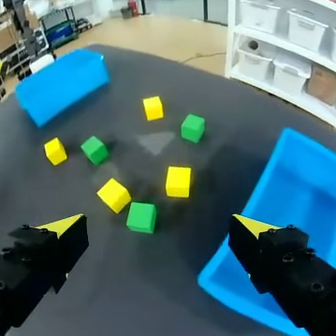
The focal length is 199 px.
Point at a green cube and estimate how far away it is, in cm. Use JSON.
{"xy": [141, 216], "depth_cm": 22.5}
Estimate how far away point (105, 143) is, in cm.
34.7
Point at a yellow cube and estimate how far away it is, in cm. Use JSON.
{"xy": [113, 195], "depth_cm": 24.8}
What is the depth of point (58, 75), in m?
0.50
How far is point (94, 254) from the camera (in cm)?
22.5
